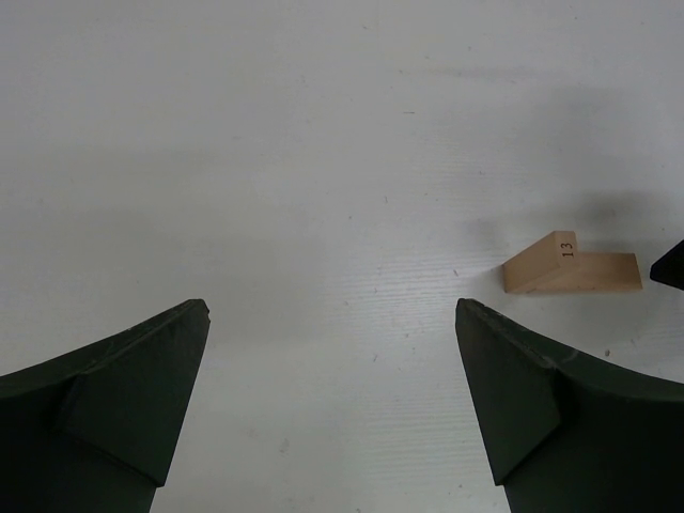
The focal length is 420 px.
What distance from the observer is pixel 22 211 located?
30.8 centimetres

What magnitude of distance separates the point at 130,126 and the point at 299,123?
0.137m

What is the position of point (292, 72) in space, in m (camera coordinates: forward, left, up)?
(0.365, 0.046, 0.167)

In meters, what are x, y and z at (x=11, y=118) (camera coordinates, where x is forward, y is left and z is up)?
(0.329, 0.266, 0.115)

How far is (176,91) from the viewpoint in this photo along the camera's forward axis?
349 millimetres

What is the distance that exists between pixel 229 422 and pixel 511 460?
222 mm

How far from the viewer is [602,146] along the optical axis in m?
0.370

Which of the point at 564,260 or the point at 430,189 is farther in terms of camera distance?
the point at 430,189

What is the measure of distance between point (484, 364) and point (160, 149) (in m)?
0.308

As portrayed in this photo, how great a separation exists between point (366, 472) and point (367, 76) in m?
0.320

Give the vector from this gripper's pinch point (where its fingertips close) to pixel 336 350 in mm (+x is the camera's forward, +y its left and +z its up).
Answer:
(150, 1, -46)

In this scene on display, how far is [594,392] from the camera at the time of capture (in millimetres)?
67

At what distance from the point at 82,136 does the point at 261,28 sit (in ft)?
0.589

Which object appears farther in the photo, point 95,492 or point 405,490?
point 405,490

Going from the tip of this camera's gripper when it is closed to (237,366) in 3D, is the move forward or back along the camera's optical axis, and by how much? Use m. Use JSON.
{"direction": "forward", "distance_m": 0.141}

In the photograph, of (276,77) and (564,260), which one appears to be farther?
(276,77)

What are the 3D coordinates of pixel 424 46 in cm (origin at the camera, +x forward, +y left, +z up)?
(38.6, -7.4, 20.1)

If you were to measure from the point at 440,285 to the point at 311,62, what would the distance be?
0.226m

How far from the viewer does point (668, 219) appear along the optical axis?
0.354 metres

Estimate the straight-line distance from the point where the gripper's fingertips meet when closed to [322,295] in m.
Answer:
0.161

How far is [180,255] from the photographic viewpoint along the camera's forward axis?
1.014 ft

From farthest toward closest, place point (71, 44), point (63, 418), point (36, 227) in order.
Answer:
1. point (71, 44)
2. point (36, 227)
3. point (63, 418)

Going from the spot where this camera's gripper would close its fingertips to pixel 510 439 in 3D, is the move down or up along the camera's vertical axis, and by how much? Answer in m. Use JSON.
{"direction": "down", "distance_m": 0.027}

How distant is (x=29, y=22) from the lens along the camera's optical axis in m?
0.356

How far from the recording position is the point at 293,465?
275mm

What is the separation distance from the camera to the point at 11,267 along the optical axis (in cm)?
29.6

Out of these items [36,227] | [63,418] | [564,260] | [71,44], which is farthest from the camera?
[71,44]
